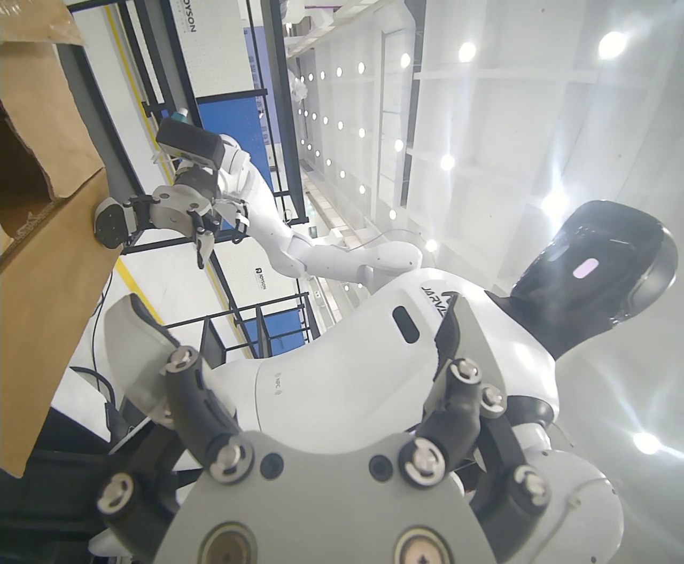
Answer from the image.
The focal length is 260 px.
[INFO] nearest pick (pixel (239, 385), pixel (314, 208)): Pixel (239, 385).
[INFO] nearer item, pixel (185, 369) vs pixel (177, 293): Pixel (185, 369).
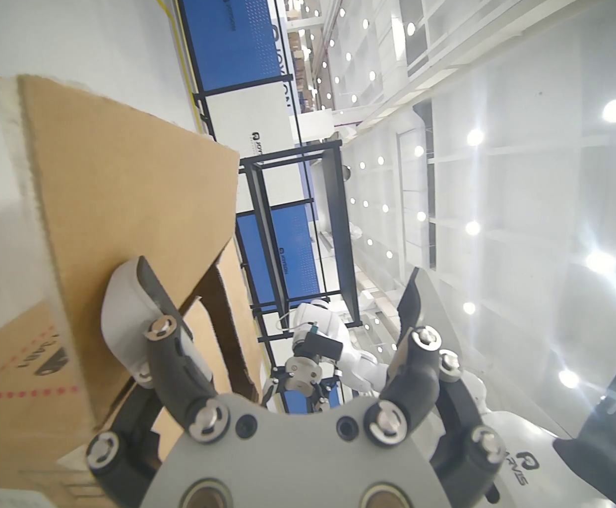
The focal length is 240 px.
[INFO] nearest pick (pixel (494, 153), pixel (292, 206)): Pixel (292, 206).
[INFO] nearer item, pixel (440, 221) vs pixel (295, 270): Pixel (295, 270).
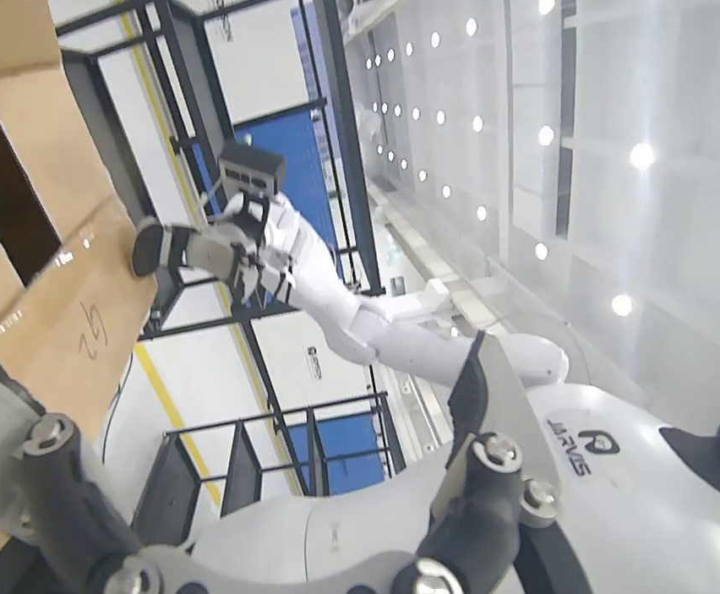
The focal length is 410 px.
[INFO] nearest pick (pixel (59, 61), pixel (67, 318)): Pixel (67, 318).
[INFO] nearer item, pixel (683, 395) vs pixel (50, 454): Pixel (50, 454).
